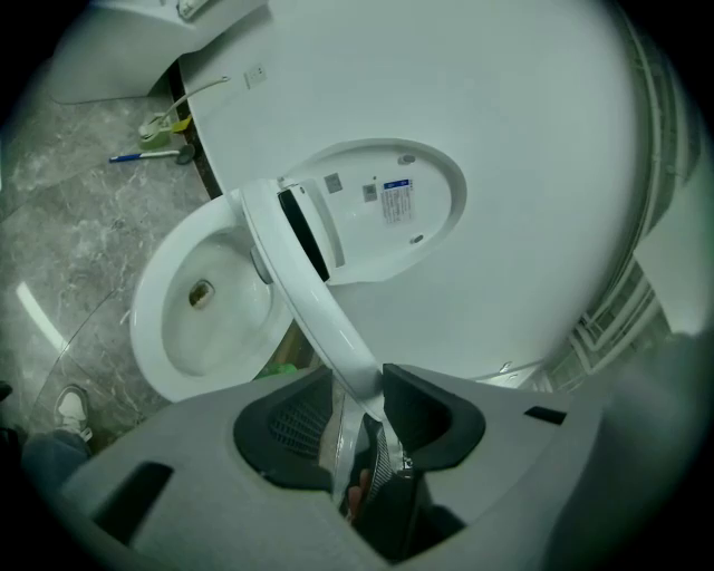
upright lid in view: yep
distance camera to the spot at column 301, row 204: 16.1 inches
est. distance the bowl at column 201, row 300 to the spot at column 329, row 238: 18.1 inches
